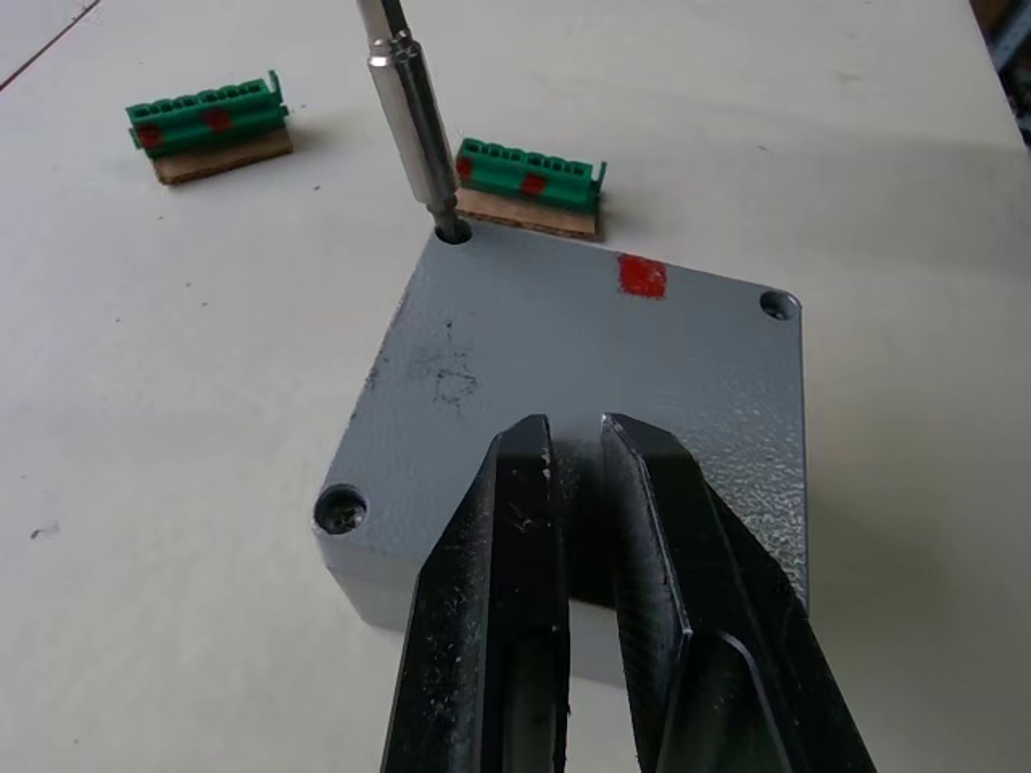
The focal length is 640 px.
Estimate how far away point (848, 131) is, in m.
0.258
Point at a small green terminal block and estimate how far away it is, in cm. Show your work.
Position in the image: (488, 168)
Opposite edges: (525, 198), (533, 154)
Apparent span = √((533 − 525)² + (198 − 154)²) = 45 px
True span ≈ 1.5 cm
Distance from the camera = focal length × true span / apparent span = 640 × 1.5 / 45 = 21.3 cm
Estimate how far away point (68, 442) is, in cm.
15.5
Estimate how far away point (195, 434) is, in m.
0.160
